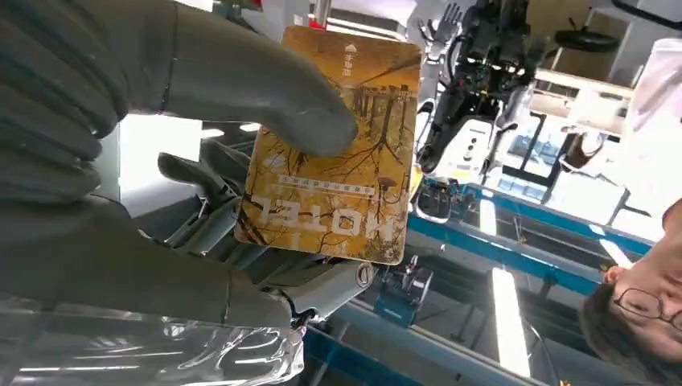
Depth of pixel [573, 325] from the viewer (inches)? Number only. 124.7
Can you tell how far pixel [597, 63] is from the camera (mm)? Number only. 2074
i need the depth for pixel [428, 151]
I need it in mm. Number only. 1974
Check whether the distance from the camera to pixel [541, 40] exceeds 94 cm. yep
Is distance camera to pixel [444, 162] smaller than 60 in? nope
